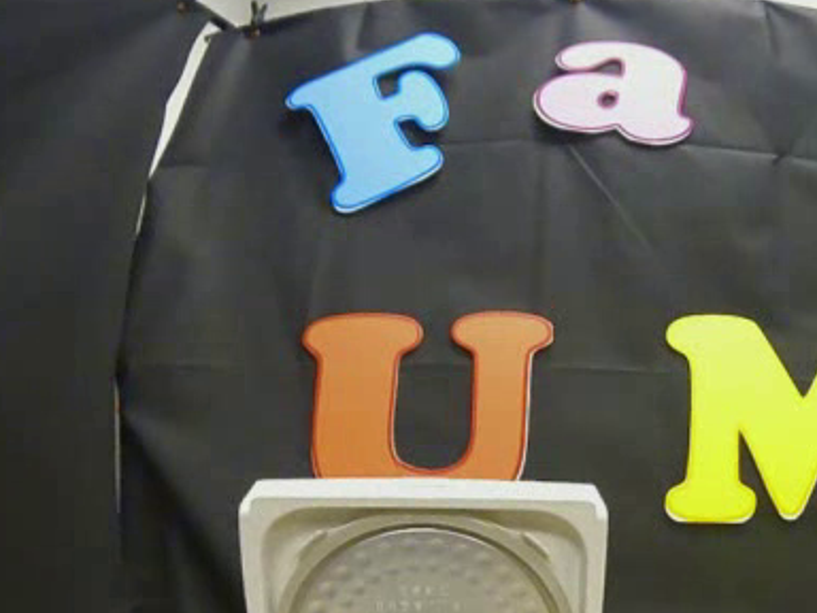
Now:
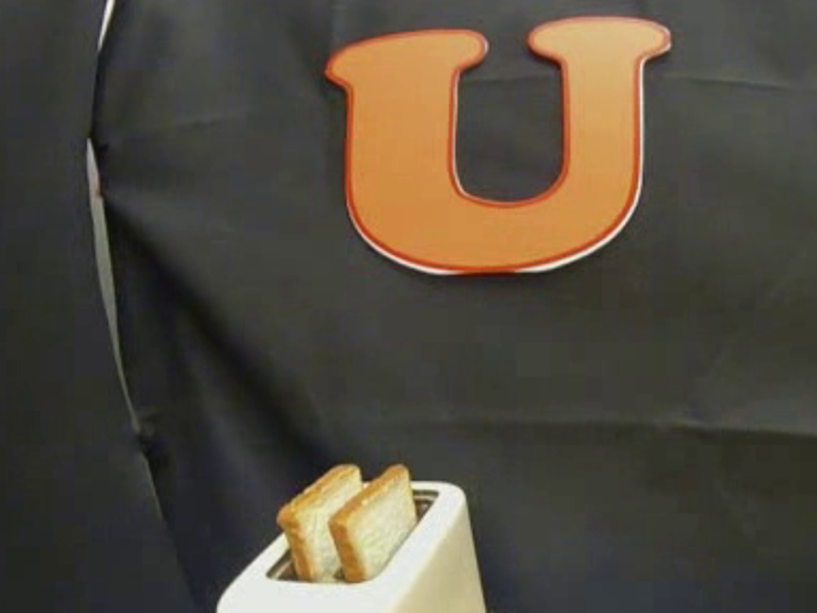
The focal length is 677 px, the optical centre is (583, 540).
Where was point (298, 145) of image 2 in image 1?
[278, 400]
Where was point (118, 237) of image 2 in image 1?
[130, 452]
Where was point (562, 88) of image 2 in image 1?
[473, 375]
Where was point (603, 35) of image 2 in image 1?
[505, 329]
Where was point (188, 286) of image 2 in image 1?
[182, 503]
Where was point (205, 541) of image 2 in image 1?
out of view
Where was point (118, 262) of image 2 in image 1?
[128, 474]
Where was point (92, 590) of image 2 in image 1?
out of view
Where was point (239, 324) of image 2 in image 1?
[220, 541]
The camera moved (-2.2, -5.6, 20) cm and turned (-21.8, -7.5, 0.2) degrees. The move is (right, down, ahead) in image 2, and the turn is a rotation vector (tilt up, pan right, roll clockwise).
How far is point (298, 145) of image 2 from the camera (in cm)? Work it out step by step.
Same point in image 1: (278, 400)
Lens distortion: too large to triangulate
Depth ≈ 49.7 cm
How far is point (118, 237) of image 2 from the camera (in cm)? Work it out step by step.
Same point in image 1: (130, 452)
Lens distortion: too large to triangulate
Depth ≈ 51.8 cm
